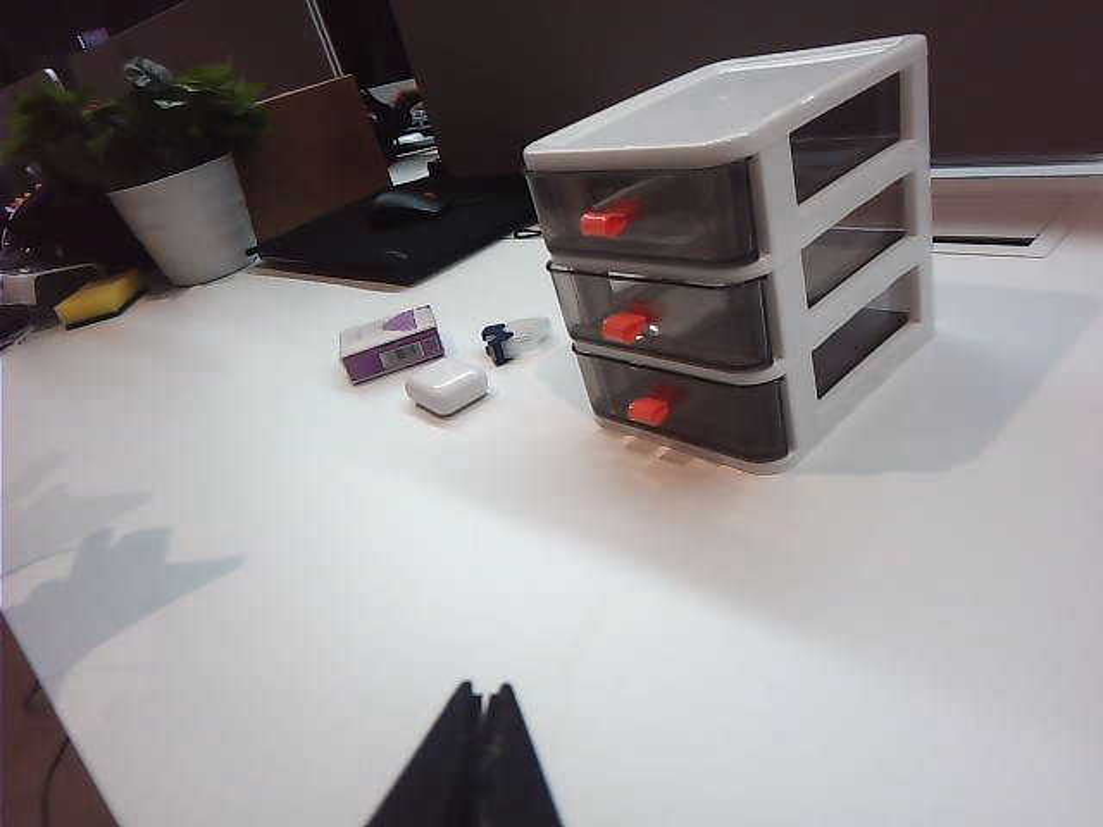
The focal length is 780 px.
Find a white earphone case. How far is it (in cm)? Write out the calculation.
Position in the image: (448, 391)
Endpoints: (415, 401), (480, 369)
Span in the image = sqrt((480 - 415)^2 + (401 - 369)^2) = 72 px
Actual span: about 4.8 cm
Depth = focal length * actual span / span in the image = 780 * 4.8 / 72 = 52.0 cm
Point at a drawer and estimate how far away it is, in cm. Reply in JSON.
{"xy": [743, 240], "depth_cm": 31.4}
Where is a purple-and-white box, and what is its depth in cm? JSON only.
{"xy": [388, 341], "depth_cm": 58.3}
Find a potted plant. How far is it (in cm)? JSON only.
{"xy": [173, 171], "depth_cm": 96.7}
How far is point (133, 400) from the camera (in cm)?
68.5
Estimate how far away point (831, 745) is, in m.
0.24
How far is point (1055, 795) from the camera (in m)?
0.21
